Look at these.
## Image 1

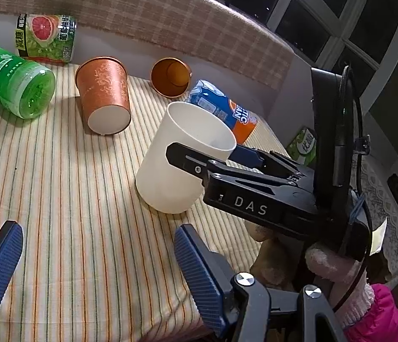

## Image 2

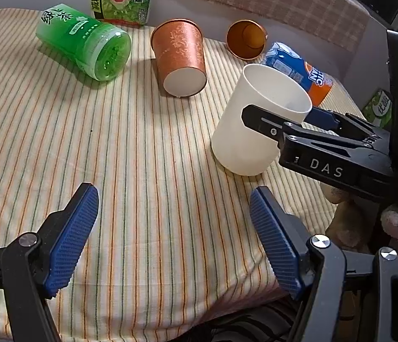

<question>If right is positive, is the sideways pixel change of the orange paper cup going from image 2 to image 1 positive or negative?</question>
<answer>negative</answer>
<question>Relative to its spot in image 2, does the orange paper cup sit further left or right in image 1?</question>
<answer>left</answer>
